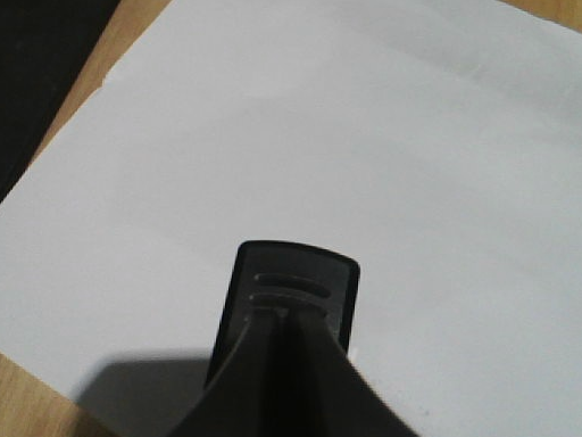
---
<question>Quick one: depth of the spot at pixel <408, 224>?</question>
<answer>Close to 20.2 centimetres.</answer>
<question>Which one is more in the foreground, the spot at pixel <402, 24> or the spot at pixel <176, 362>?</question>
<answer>The spot at pixel <176, 362> is closer to the camera.</answer>
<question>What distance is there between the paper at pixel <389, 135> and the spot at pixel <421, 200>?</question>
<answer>Best guess: 3.0 centimetres.</answer>
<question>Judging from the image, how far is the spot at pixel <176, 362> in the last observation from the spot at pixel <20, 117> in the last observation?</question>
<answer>Around 12.0 centimetres, point to point.</answer>
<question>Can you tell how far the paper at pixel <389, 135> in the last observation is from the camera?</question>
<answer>About 21.6 centimetres.</answer>
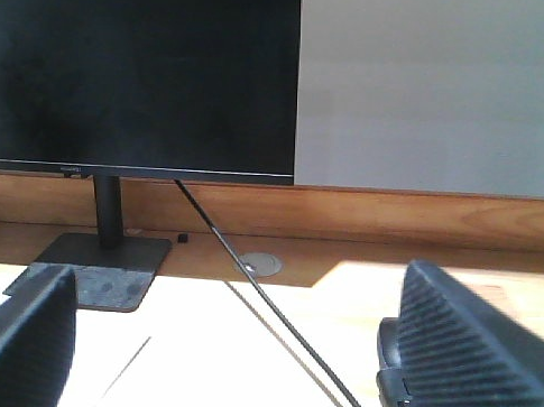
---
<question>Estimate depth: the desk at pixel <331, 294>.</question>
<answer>The desk at pixel <331, 294> sits about 71.6 centimetres away.</answer>
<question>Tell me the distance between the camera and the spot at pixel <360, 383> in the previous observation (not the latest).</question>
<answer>Maybe 8.7 centimetres.</answer>
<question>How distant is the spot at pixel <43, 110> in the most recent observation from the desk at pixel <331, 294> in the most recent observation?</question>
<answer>roughly 41.7 centimetres</answer>
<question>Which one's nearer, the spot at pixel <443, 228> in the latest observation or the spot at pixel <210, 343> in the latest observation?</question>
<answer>The spot at pixel <210, 343> in the latest observation sits closer.</answer>
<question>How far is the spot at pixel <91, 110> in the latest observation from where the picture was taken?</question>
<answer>62.5 centimetres or so.</answer>
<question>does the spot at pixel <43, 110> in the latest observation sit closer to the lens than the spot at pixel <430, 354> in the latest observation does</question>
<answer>no</answer>
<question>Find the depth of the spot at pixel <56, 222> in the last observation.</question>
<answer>Roughly 87.2 centimetres from the viewpoint.</answer>
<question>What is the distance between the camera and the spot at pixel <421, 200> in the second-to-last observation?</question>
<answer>About 20.5 centimetres.</answer>
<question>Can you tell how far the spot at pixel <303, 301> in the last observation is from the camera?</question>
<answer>Maybe 69.9 centimetres.</answer>
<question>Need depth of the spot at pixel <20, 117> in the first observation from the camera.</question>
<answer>Approximately 22.7 centimetres.</answer>
